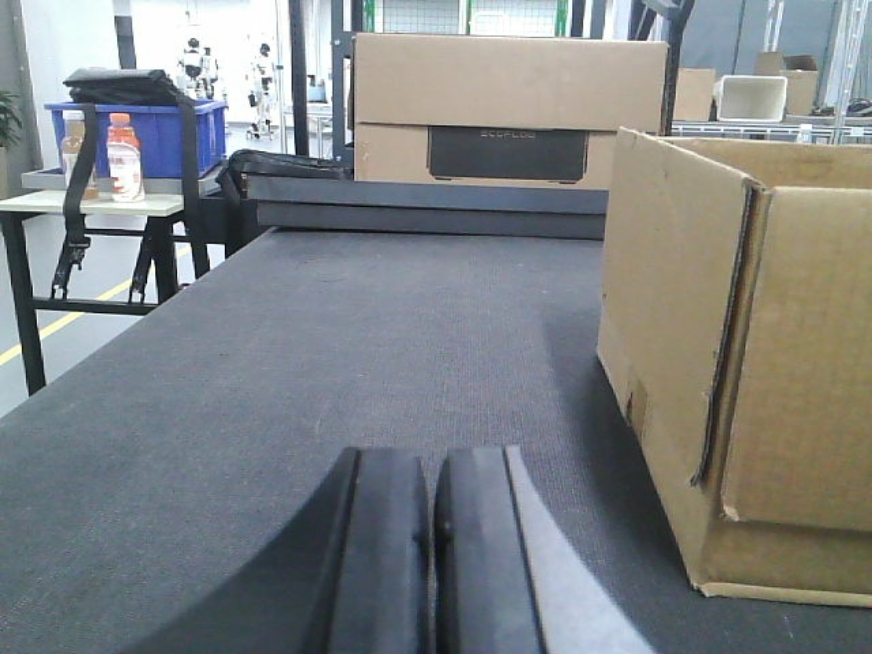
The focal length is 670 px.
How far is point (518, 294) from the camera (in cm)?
74.7
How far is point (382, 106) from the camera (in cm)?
97.7
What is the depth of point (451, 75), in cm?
96.7
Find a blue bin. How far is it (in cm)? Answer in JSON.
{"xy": [161, 142], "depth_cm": 138.8}
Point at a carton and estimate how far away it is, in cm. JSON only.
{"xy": [741, 367], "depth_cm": 27.8}
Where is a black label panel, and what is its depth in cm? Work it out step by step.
Location: (507, 154)
Edge pixels: (428, 152), (585, 156)
Size in the image = √((585 - 428)² + (156 - 152)²) = 157 px
Actual size ≈ 23.2 cm
Depth = focal length · actual size / size in the image = 670 · 23.2 / 157 = 99.0 cm
